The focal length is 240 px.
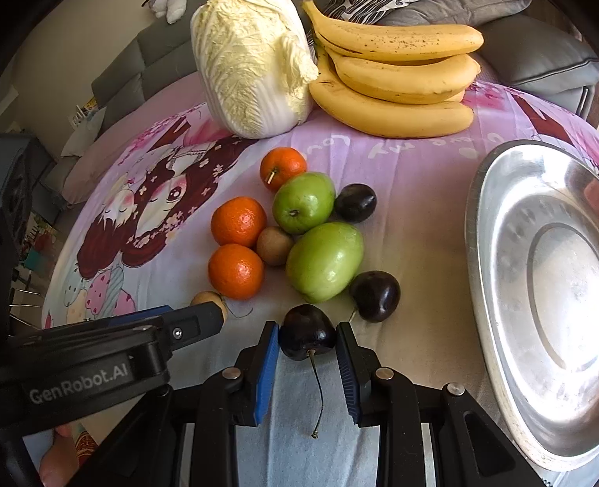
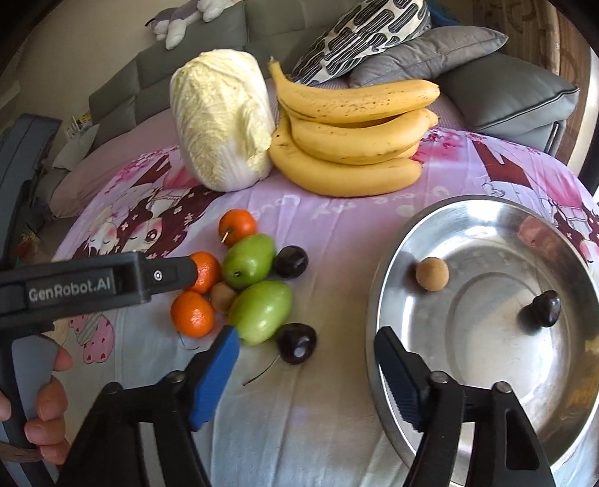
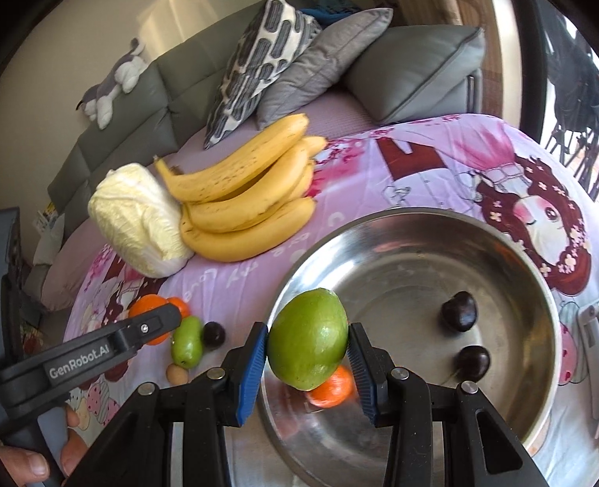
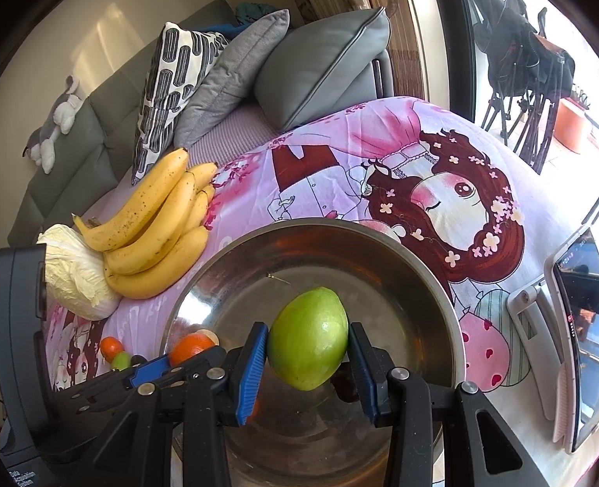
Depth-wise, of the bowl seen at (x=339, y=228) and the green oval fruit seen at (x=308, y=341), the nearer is the green oval fruit.
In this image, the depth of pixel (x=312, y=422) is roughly 13.7 centimeters.
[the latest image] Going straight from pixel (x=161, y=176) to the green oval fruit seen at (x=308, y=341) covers 24.5 centimeters.
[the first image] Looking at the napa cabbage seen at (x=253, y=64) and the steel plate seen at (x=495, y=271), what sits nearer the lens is the steel plate.
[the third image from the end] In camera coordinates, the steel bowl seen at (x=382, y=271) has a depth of 14.7 centimeters.
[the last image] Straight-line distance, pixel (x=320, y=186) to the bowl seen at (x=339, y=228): 10.0 centimeters.
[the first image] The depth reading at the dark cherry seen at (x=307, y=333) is 10.9 centimeters.
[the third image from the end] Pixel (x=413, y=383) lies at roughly 6.4 centimeters from the camera.
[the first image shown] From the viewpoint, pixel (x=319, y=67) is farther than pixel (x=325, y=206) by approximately 4.5 centimeters.
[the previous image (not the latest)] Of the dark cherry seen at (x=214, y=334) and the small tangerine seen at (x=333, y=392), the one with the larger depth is the dark cherry.
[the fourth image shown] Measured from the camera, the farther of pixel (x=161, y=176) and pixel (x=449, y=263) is pixel (x=161, y=176).
